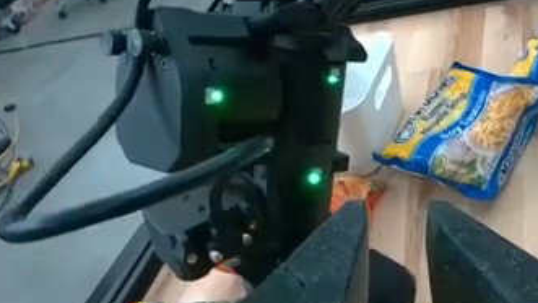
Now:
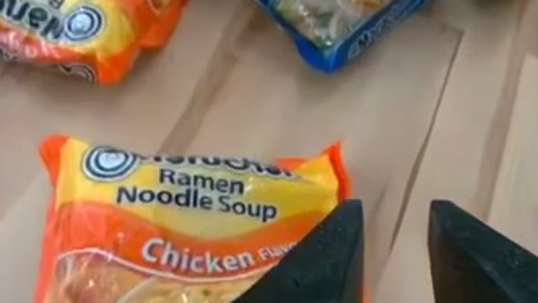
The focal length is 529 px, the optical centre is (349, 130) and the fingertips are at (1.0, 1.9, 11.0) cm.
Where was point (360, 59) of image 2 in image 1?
[508, 183]
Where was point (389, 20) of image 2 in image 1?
[516, 149]
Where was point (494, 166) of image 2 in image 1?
out of view
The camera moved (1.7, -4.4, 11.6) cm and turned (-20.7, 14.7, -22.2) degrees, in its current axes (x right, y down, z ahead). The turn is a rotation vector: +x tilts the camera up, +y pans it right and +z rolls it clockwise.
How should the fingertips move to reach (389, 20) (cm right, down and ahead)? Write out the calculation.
In image 1: (516, 149)
Lens distortion: small, but the shift is too small to rely on once the turn is undone
Depth ≈ 33.1 cm
Right of the camera = (x − centre x) × depth ÷ focal length = (389 − 349) × 33.1 ÷ 529 = 2.5 cm
Down from the camera = (y − centre y) × depth ÷ focal length = (20 − 130) × 33.1 ÷ 529 = -6.9 cm
Offset = (right, down, depth) − fingertips = (2.5, -6.9, 33.1) − (1.0, 1.9, 11.0) = (1.5, -8.8, 22.1) cm
Is that point where the fingertips would close? no
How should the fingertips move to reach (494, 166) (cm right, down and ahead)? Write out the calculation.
In image 1: out of view, so can't triangulate
Depth ≈ 30.2 cm
Right of the camera = (x − centre x) × depth ÷ focal length = (494 − 349) × 30.2 ÷ 529 = 8.3 cm
Down from the camera = (y − centre y) × depth ÷ focal length = (166 − 130) × 30.2 ÷ 529 = 2.1 cm
Offset = (right, down, depth) − fingertips = (8.3, 2.1, 30.2) − (1.0, 1.9, 11.0) = (7.3, 0.2, 19.2) cm
Is that point where the fingertips would close? no
